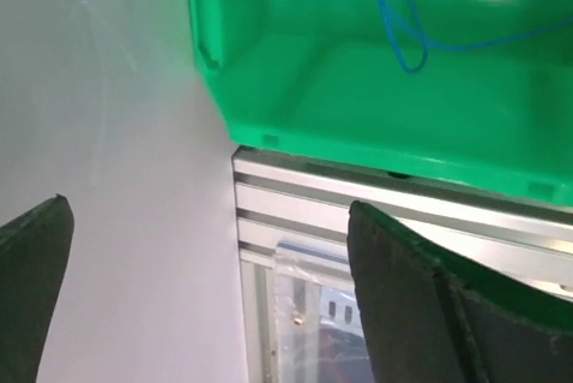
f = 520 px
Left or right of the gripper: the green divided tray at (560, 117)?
Right.
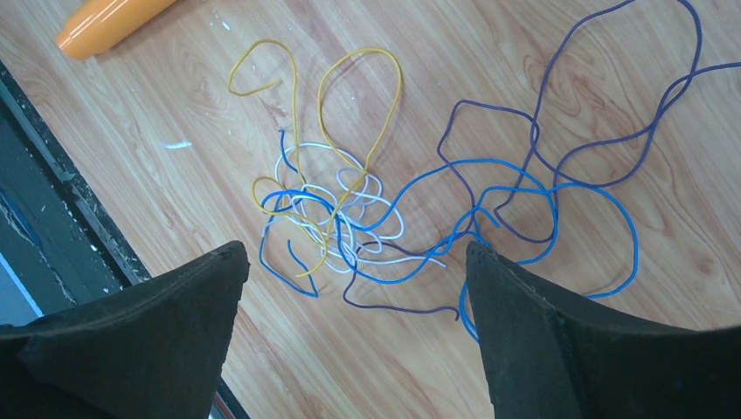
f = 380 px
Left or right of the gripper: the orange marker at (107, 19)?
Left.
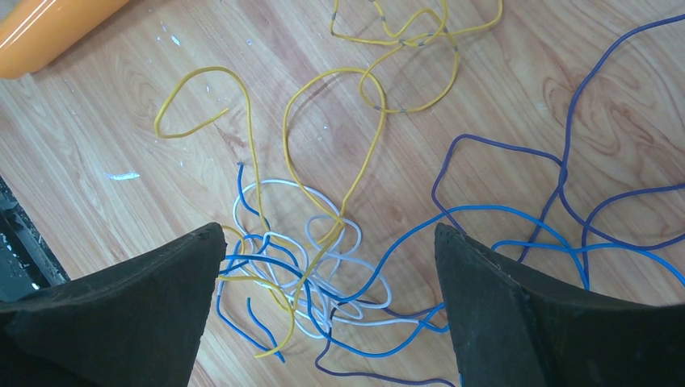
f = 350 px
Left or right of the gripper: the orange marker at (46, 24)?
Left.
